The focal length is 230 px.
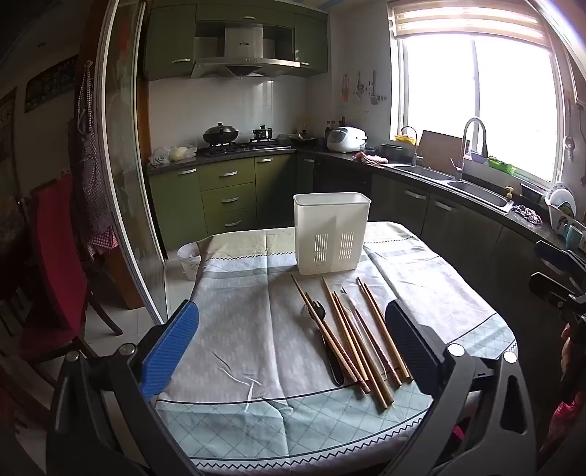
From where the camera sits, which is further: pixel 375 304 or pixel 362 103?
pixel 362 103

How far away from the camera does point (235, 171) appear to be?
1.726m

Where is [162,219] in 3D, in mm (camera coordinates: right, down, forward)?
(-1031, -162, 1593)

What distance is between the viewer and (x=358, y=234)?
0.434m

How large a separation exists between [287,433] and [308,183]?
1819 mm

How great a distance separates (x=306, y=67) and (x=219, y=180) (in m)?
1.376

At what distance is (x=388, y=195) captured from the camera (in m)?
1.174

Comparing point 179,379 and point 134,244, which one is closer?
point 179,379

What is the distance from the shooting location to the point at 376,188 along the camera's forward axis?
124.1 cm

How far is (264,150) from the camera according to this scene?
1757mm

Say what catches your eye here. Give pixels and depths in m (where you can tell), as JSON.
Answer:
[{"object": "fork", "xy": [318, 312], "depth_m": 0.360}, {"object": "utensil holder", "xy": [332, 234], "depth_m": 0.425}, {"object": "window", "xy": [476, 103]}, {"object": "bench", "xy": [238, 330], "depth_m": 0.339}, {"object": "chair", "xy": [55, 264]}, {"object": "stove counter", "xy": [242, 150], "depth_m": 1.765}]

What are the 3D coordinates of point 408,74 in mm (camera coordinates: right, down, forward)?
(983, -1387, 1314)

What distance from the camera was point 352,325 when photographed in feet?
1.115

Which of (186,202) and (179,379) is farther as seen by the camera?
(186,202)

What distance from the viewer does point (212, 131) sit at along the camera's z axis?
5.405ft

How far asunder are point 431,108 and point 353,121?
77.6 centimetres

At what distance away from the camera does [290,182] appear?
6.590 ft

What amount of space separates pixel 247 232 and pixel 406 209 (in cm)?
87.8
